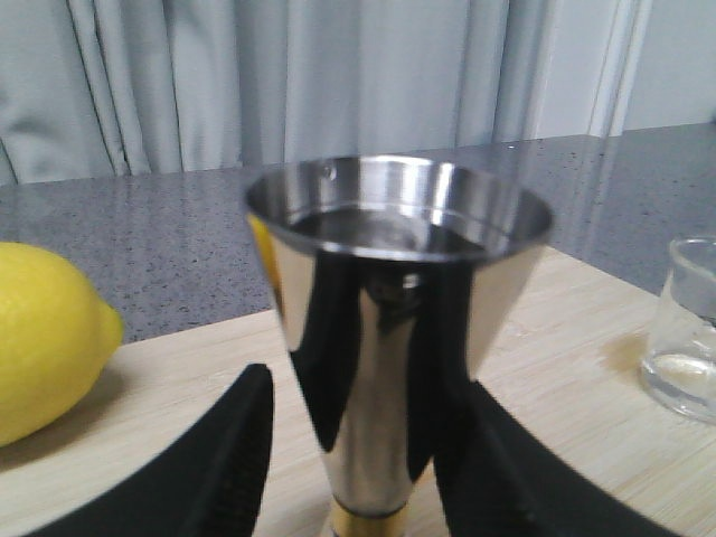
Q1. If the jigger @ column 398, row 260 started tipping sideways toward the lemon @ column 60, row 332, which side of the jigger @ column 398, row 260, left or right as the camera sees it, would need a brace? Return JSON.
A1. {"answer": "left"}

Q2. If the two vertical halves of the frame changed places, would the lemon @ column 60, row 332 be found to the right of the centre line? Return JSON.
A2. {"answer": "yes"}

